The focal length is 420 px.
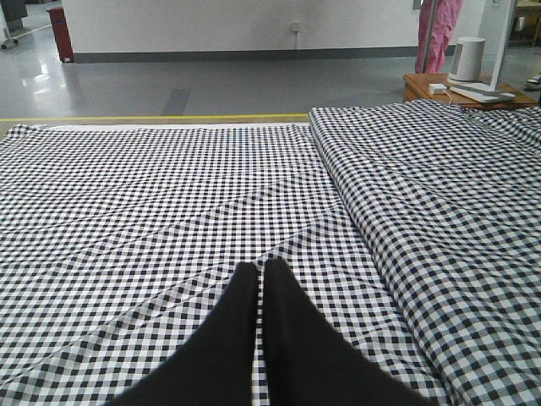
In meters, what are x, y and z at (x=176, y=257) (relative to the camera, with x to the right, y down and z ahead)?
(-0.170, 0.146, 0.840)

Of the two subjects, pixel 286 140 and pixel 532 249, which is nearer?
pixel 532 249

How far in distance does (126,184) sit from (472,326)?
34.55 inches

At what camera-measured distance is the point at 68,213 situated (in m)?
1.000

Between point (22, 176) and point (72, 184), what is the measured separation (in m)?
0.166

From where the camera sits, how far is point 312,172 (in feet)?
3.812

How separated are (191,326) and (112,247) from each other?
0.970 feet

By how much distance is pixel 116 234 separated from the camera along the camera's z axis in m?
0.918

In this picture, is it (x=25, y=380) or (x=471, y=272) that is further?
(x=471, y=272)

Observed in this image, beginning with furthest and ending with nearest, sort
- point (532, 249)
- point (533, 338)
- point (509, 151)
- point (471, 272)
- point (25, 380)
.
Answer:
1. point (509, 151)
2. point (532, 249)
3. point (471, 272)
4. point (25, 380)
5. point (533, 338)

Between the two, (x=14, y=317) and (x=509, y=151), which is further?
(x=509, y=151)

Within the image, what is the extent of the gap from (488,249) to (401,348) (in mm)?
236

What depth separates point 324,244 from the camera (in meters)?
0.876

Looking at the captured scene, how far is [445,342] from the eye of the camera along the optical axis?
0.570 m

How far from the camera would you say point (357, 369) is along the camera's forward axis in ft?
0.224

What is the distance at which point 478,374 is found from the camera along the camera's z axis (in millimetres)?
512

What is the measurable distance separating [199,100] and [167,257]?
2.961 meters

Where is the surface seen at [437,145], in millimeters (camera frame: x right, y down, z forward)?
(464, -106, 1103)

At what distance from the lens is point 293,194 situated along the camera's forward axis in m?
1.051

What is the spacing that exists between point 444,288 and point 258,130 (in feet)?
3.140

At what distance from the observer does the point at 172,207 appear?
1013 mm

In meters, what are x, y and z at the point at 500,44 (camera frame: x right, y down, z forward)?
(0.960, -0.564, 1.680)

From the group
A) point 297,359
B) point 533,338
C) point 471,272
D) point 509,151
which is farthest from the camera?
point 509,151
